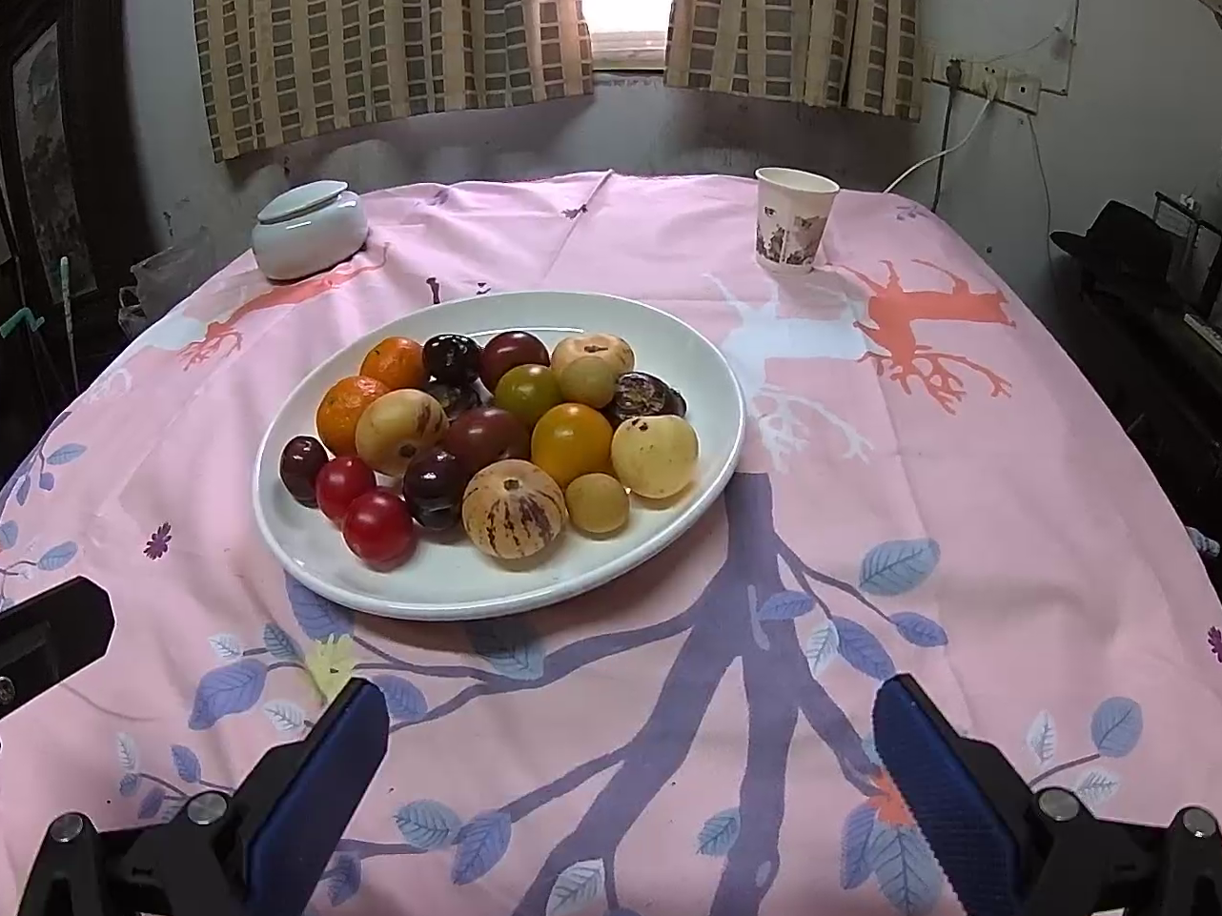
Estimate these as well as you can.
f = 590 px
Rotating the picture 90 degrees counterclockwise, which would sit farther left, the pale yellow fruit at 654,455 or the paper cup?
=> the paper cup
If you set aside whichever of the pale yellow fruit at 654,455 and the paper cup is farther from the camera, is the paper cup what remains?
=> no
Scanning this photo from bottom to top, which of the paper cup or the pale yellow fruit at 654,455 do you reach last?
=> the paper cup
